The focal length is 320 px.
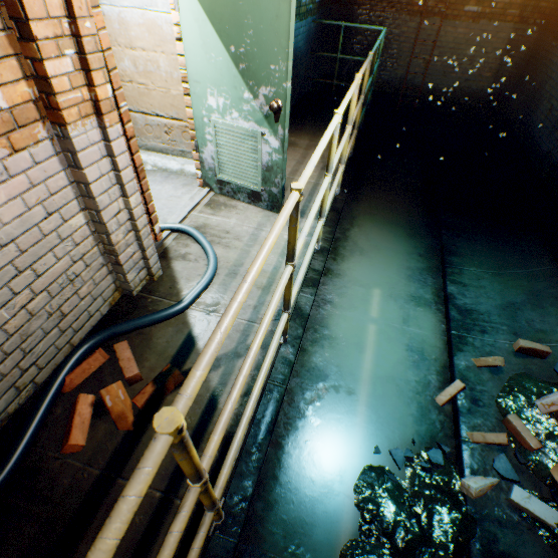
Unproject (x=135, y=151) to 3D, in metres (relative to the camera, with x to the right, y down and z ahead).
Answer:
(-1.13, -1.01, 2.63)

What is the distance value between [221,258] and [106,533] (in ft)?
8.54

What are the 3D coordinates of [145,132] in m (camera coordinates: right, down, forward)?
(-1.67, -1.82, 4.16)

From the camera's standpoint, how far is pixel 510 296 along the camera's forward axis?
4.00 meters

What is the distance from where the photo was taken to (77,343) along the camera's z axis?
238cm

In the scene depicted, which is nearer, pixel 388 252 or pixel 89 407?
pixel 89 407

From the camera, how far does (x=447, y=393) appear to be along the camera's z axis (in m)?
3.13

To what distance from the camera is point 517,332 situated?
360 centimetres

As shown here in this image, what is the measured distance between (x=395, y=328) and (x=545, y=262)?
2.32 m

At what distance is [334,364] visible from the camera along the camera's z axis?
11.3ft

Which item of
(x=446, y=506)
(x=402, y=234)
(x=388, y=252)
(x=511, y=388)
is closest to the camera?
(x=446, y=506)

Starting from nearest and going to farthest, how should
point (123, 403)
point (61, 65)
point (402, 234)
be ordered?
point (61, 65) < point (123, 403) < point (402, 234)

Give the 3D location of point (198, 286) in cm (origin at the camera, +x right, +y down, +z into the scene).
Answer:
(-68, 7, 275)

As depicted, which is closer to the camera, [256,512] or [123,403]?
[123,403]

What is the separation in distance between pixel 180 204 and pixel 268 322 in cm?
259

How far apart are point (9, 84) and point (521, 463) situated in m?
4.27

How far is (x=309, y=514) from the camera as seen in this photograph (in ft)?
8.11

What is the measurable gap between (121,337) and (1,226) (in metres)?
1.06

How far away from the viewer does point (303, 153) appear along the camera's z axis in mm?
4955

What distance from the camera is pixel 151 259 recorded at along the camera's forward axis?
2735mm

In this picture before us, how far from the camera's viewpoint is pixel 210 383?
2.19 metres

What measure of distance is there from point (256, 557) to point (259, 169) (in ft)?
11.1

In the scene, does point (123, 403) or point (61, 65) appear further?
point (123, 403)
